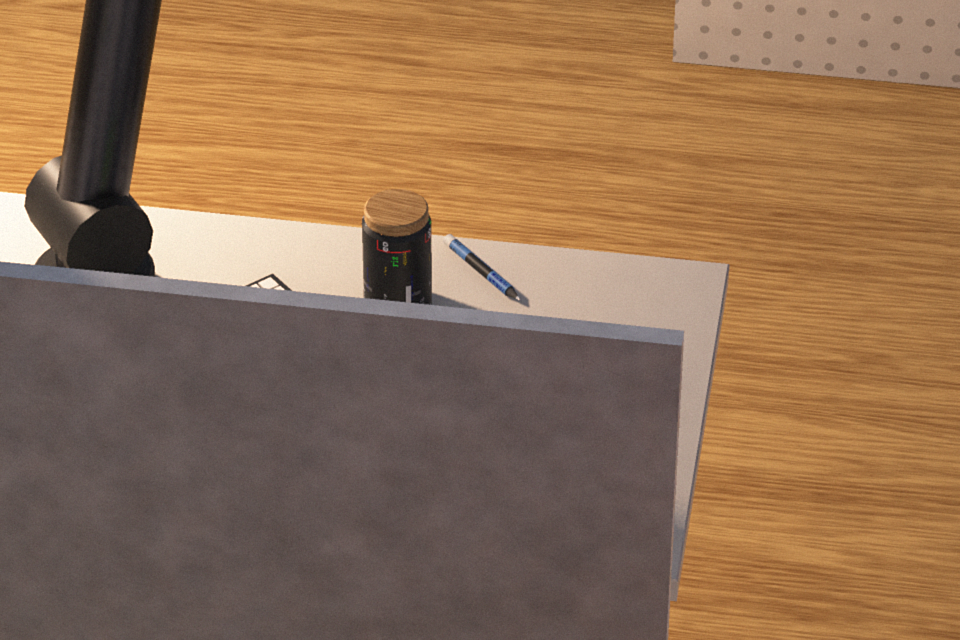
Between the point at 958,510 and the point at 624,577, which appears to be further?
the point at 958,510

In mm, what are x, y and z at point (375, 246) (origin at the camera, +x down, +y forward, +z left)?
(-78, 3455, 111)

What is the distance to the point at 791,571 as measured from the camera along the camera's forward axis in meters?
4.200

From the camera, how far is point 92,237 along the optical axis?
3.437m

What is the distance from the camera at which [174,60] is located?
5.098 m

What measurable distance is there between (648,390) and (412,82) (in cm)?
235.1

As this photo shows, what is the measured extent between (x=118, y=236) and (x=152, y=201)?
1365mm

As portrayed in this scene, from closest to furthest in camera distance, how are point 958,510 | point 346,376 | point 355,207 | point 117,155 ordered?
point 346,376
point 117,155
point 958,510
point 355,207

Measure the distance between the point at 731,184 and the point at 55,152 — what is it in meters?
1.018

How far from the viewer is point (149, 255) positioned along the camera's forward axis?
3557mm

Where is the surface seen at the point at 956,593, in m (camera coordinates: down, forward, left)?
(0.350, 4.168, -0.610)

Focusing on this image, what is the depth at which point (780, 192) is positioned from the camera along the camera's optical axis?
483.2cm

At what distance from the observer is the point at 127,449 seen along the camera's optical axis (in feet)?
9.491

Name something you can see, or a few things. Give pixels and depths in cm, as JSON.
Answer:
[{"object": "marker", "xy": [480, 266], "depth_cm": 357.7}]

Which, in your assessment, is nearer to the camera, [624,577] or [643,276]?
[624,577]

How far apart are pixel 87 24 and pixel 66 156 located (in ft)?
0.523

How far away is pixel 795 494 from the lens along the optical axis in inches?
169.86

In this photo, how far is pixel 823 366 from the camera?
452.0 cm
